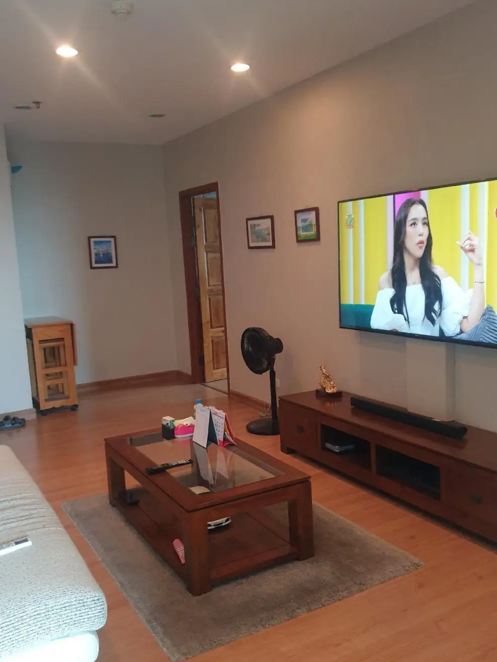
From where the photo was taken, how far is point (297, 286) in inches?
188

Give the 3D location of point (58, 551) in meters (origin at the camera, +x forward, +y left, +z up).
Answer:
(2.09, 0.65, -0.76)

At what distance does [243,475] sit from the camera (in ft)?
9.50

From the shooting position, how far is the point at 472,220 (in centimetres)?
311

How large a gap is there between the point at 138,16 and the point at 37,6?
0.48 meters

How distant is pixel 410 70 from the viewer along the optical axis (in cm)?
355

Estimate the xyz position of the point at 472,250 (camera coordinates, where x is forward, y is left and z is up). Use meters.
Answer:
(3.13, -1.15, 0.41)

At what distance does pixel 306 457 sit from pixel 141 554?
1.53m

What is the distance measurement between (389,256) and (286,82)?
168cm

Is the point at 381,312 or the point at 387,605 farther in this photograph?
the point at 381,312

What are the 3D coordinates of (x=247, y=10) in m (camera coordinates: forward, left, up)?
(3.04, 0.01, 1.60)

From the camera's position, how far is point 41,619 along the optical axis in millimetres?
1807

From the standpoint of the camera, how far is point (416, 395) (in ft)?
12.1

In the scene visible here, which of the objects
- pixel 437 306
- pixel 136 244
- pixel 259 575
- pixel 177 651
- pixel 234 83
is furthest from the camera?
pixel 136 244

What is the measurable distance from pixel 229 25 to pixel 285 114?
1.49m

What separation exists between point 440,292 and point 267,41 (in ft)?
5.73

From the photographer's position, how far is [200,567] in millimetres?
2538

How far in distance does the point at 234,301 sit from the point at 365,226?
2.11m

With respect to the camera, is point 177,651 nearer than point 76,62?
Yes

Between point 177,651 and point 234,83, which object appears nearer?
point 177,651

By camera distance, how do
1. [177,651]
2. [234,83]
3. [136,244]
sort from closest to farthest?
[177,651] < [234,83] < [136,244]

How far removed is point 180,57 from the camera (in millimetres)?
3692

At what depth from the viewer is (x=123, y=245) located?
6627 mm
